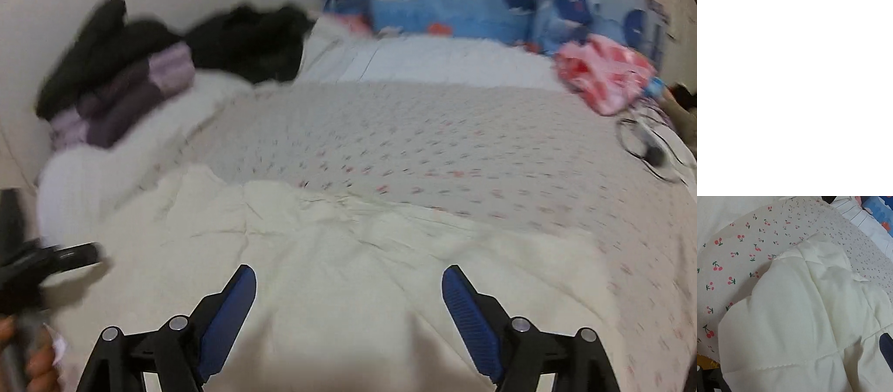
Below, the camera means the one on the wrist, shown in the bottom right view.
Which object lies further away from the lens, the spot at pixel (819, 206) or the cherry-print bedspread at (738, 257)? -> The spot at pixel (819, 206)
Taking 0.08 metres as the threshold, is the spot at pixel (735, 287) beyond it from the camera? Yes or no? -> Yes
